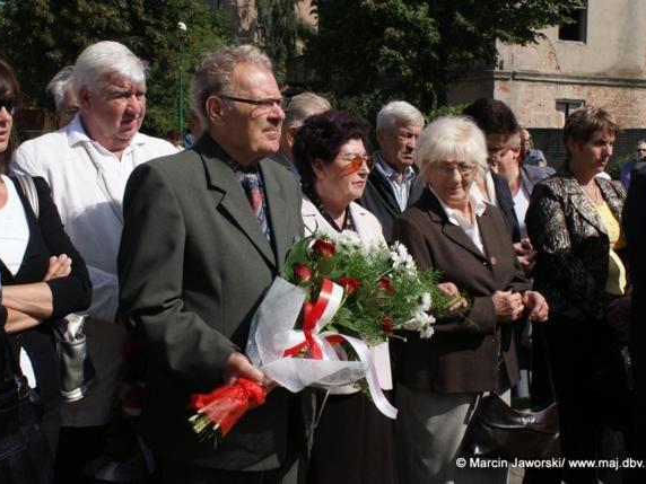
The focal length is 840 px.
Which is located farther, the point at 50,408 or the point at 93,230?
the point at 93,230

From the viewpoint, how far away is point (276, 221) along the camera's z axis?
10.2ft

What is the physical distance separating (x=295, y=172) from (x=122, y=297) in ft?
8.09

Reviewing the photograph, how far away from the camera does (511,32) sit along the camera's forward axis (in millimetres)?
27789

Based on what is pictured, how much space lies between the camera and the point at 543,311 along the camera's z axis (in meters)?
4.16

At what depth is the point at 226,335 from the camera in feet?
9.57

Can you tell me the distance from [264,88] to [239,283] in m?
0.73

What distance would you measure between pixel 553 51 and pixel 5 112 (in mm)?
29506

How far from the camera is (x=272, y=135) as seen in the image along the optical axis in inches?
122

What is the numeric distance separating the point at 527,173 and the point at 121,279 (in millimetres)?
4075

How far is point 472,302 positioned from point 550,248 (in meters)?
0.85

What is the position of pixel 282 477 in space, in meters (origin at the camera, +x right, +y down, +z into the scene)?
(-0.15, 0.89, 3.16)

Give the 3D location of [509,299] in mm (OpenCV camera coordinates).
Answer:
(901, 278, 4059)

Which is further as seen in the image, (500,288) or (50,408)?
(500,288)

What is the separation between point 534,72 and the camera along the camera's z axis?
29.6 meters

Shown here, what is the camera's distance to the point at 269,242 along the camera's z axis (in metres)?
3.07

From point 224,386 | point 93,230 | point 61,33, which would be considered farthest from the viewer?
point 61,33

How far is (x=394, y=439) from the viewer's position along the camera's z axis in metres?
4.36

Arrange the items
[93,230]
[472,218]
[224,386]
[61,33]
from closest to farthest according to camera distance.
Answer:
[224,386] < [93,230] < [472,218] < [61,33]

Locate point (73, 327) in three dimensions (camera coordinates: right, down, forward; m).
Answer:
(-0.95, 0.33, 3.18)

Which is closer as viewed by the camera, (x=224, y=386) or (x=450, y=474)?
(x=224, y=386)

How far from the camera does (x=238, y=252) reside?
2916 mm

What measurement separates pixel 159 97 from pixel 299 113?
100 ft
